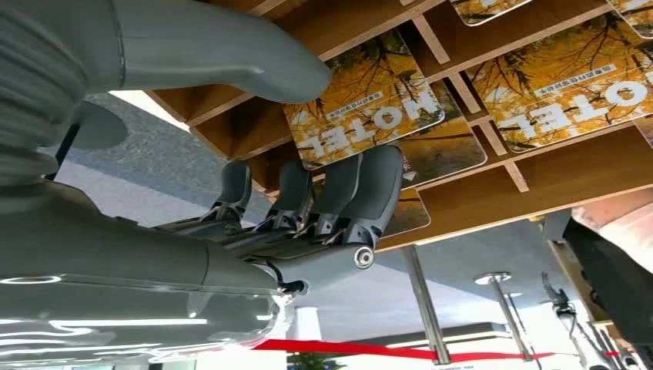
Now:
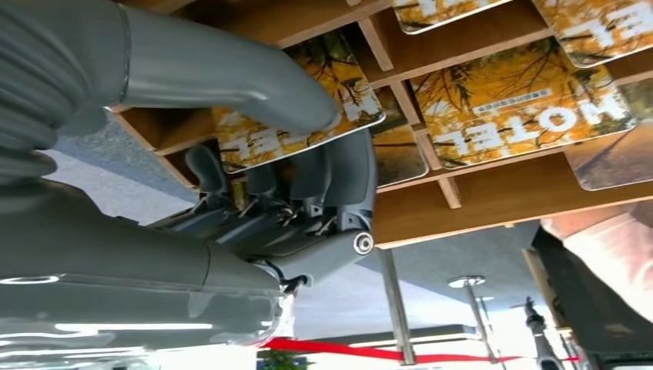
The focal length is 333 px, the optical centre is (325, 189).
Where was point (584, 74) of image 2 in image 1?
[648, 45]
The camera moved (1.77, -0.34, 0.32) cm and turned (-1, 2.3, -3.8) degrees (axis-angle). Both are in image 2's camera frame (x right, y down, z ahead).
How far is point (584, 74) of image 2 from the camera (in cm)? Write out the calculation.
Same point in image 1: (648, 45)
Lens distortion: small
Corrected for the turn = (648, 45) rotated by (1, -2.3, 3.8) degrees = (634, 64)
Disparity in x = 634 − 584 = 50 px
Pixels from centre = 634 − 325 = 309 px
Depth = (focal length × move right − pixels from centre × move ahead) ÷ disparity = (333 × 1.77 − 309 × 0.32) ÷ 50 = (589.41 − 98.88) ÷ 50 = 490.53 ÷ 50 = 9.8 cm
